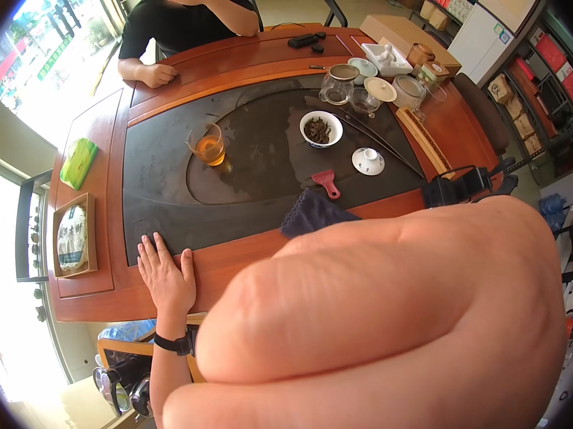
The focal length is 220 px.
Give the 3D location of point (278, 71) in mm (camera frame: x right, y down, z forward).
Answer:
(-24, -406, 530)

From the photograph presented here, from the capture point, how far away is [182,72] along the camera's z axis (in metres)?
0.57

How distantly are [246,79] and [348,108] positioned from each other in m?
0.29

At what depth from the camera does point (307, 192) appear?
0.44 meters

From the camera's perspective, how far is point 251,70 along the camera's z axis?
538 mm

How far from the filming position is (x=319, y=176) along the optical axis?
1.534 ft

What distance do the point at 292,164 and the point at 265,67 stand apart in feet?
1.09

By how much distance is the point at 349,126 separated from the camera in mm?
503

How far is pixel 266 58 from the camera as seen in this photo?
0.60m

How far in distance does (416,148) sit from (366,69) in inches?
10.11

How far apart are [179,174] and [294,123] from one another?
298mm

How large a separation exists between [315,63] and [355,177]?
15.00 inches

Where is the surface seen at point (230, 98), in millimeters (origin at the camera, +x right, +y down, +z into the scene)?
(-149, -308, 514)

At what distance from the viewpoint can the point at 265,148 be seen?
48.6cm

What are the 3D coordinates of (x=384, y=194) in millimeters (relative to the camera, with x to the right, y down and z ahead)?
(206, -43, 433)

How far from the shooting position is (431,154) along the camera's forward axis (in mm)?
471

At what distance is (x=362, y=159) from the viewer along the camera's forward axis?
1.519ft
